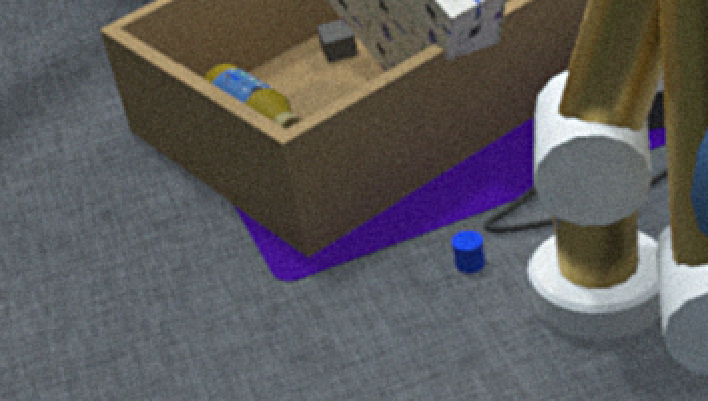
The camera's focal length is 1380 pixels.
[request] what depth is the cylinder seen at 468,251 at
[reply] Roughly 44.2 inches.
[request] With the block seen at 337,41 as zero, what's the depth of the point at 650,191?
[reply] About -8.7 inches.
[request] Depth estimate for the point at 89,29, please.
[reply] It's roughly 61.9 inches from the lens.
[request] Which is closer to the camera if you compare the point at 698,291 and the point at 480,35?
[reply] The point at 698,291, I think.
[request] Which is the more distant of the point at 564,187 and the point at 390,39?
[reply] The point at 390,39.
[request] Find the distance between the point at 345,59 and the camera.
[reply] Somewhere near 56.0 inches.
